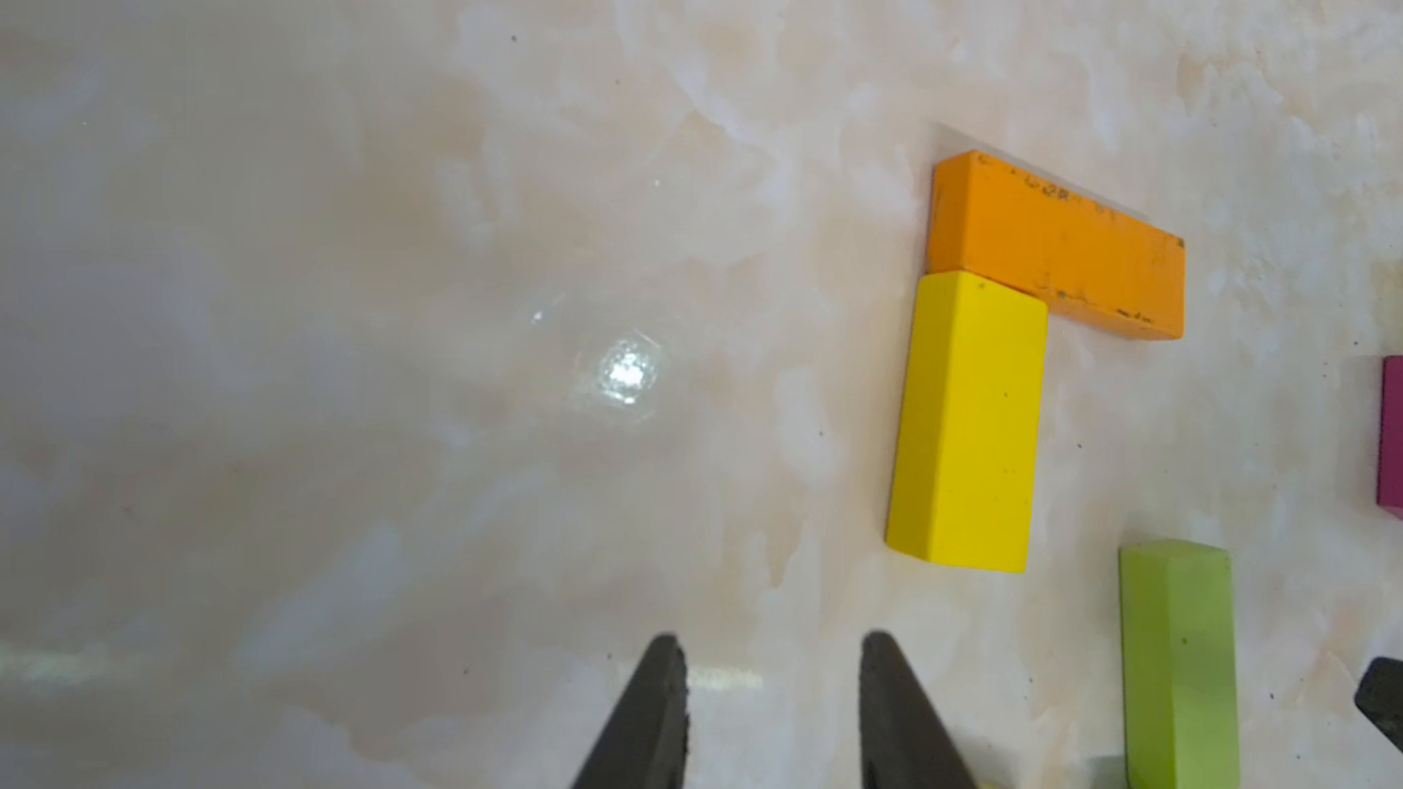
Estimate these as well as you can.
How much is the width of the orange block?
Probably around 1.2 inches.
